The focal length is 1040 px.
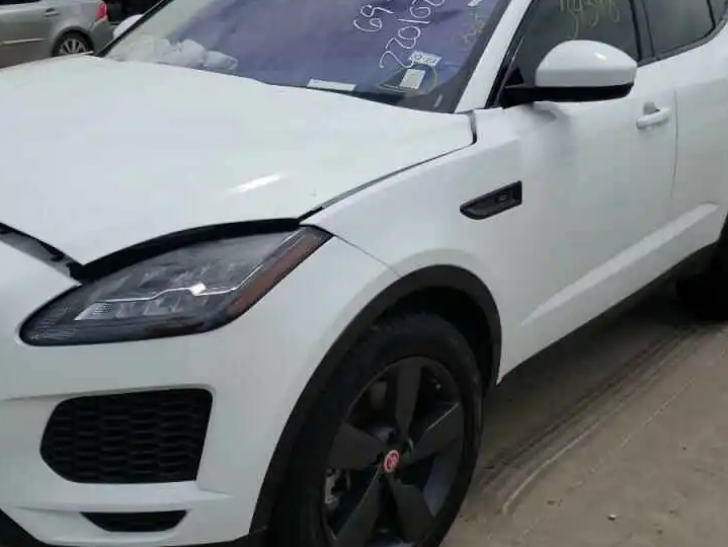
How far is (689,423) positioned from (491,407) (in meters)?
0.72

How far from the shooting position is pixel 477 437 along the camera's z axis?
9.83 ft

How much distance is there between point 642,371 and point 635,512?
3.85 feet

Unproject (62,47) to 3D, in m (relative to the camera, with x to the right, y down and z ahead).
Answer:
(-3.53, -2.65, 11.90)

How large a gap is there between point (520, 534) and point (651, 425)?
3.22ft

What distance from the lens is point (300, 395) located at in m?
2.30

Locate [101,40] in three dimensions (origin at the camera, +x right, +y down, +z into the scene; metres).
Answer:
(-3.27, -2.91, 12.70)

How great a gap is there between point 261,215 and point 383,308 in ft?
1.26

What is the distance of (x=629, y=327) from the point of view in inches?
194

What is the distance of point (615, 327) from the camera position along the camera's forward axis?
4.91 m

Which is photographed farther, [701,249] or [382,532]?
[701,249]

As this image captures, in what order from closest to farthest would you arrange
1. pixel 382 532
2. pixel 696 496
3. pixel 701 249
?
pixel 382 532, pixel 696 496, pixel 701 249

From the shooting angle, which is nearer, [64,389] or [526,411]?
[64,389]

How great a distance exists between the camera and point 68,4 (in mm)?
11923

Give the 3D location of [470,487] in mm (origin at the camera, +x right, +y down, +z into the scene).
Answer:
(335, 680, 3363)

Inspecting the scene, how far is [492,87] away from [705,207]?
5.36 ft

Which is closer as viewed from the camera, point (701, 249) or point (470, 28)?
point (470, 28)

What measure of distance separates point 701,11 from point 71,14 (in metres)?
9.12

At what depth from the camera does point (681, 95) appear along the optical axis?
13.0 feet

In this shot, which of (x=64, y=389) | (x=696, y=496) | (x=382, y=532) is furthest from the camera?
(x=696, y=496)

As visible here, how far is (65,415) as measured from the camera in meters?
2.17

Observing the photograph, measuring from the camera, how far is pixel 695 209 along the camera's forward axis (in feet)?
13.8

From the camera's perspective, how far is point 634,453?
372 centimetres
